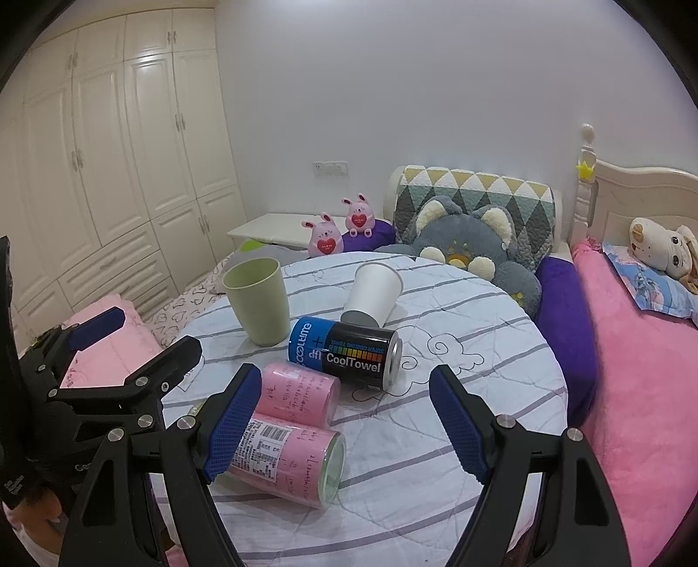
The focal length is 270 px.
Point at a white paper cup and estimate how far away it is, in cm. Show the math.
Position in the image: (376, 288)
Opposite edges: (351, 288), (395, 303)
Size in the image = √((395 - 351)² + (303 - 288)²) = 46 px
Physical size ≈ 6.0 cm
Distance from the camera = focal length · physical size / size in the image = 270 · 6.0 / 46 = 35.2 cm
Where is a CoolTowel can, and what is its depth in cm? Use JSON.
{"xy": [364, 355], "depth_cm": 25.0}
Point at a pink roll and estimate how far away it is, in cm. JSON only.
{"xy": [296, 463], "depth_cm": 15.7}
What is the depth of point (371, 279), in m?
0.349
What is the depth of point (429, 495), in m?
0.169
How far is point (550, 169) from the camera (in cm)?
75.4
